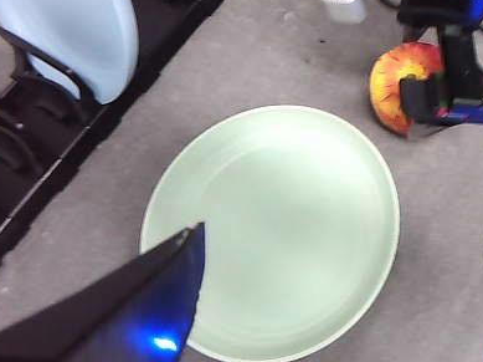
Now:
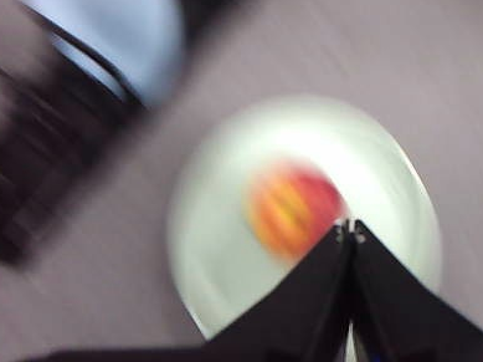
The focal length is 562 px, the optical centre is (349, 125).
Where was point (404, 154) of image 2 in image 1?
[375, 149]
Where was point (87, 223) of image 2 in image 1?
[61, 234]
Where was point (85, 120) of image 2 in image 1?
[55, 130]
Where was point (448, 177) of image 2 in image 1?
[421, 169]
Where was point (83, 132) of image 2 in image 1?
[54, 143]
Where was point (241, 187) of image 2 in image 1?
[214, 190]
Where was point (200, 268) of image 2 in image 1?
hidden
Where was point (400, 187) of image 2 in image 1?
[372, 181]
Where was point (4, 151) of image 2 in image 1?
out of view
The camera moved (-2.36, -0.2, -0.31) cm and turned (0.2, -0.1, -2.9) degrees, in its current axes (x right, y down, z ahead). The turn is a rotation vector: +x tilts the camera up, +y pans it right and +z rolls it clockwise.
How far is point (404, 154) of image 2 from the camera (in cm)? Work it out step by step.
In image 1: (375, 149)
Lens distortion: small
Without the rotation = (375, 149) rotated by (-0.2, 0.1, 2.9) degrees = (375, 152)
Disparity in x = 375 − 404 = -29 px
Pixels from centre = 375 − 349 = 26 px
Depth = (focal length × move right − pixels from centre × move ahead) ÷ disparity = (562 × (-2.36) − 26 × (-0.31)) ÷ (-29) = (-1326.32 − (-8.06)) ÷ (-29) = -1318.26 ÷ (-29) = 45.5 cm
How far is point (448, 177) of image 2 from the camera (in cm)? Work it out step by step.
In image 1: (421, 169)
Lens distortion: small
Without the rotation = (421, 169) rotated by (-0.2, 0.1, 2.9) degrees = (420, 175)
Disparity in x = 420 − 448 = -28 px
Pixels from centre = 420 − 349 = 71 px
Depth = (focal length × move right − pixels from centre × move ahead) ÷ disparity = (562 × (-2.36) − 71 × (-0.31)) ÷ (-28) = (-1326.32 − (-22.01)) ÷ (-28) = -1304.31 ÷ (-28) = 46.6 cm
